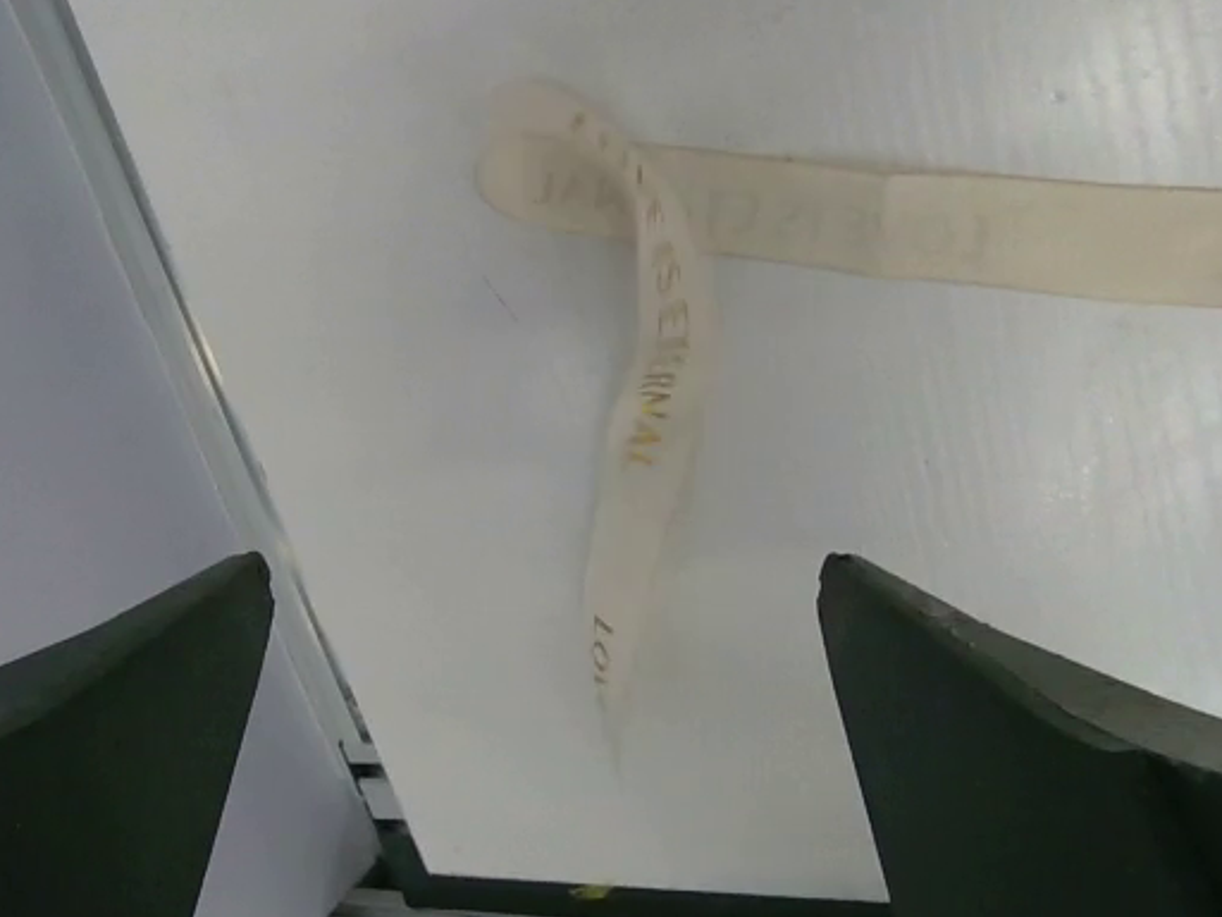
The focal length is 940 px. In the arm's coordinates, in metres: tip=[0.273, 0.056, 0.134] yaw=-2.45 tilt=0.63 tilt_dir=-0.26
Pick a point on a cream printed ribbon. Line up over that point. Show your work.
Cream printed ribbon: at (559, 170)
Going straight down, the gripper lands at: (725, 374)
Offset right in the image ≈ -0.048 m
Offset up in the image ≈ 0.052 m
Image right, in the arm's axes = (cos(yaw), sin(yaw)) = (cos(-2.45), sin(-2.45)) = (-0.770, -0.638)
Image up, in the arm's axes = (-sin(yaw), cos(yaw)) = (0.638, -0.770)
Move = offset right × image right + offset up × image up = -0.048 × (-0.770, -0.638) + 0.052 × (0.638, -0.770) = (0.070, -0.009) m
Goal = tip + move = (0.273, 0.056) + (0.070, -0.009) = (0.343, 0.047) m
Distance to move = √(0.070² + (-0.009)²) = 0.071 m
Already lined up (within 0.02 m)? 0.071 ≥ 0.02, so no
